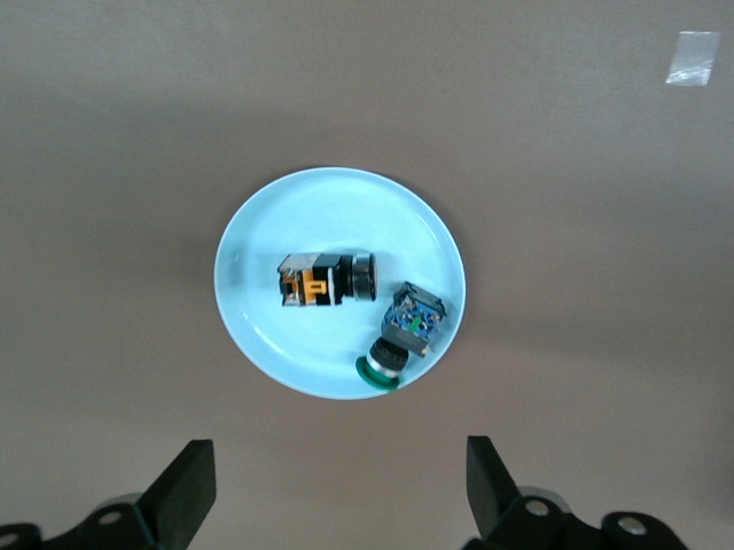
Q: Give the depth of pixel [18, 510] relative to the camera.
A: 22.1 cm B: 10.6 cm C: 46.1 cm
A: C: 46.1 cm
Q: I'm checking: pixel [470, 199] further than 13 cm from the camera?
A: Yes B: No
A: A: Yes
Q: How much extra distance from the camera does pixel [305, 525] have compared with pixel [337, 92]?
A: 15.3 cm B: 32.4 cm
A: A: 15.3 cm
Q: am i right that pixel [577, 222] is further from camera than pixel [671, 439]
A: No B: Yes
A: A: No
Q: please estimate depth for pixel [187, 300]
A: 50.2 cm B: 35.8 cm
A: B: 35.8 cm
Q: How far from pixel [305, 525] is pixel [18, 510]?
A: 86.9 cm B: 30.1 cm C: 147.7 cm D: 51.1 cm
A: B: 30.1 cm
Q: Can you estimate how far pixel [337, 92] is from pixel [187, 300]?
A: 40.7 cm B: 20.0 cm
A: B: 20.0 cm
